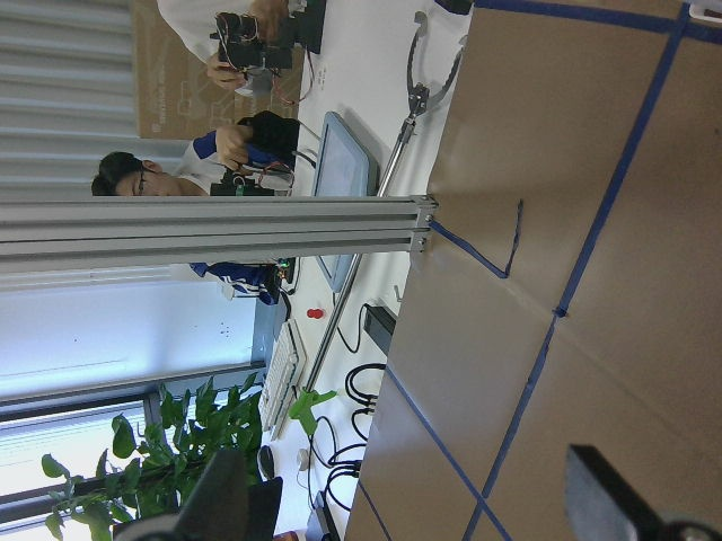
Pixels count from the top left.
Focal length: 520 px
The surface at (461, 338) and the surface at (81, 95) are 3025 millimetres apart.
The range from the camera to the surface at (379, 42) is 872 millimetres.
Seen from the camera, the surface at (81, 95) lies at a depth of 2892 millimetres.
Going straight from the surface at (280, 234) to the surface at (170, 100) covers 2520 millimetres.
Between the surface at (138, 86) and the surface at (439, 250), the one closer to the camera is the surface at (439, 250).
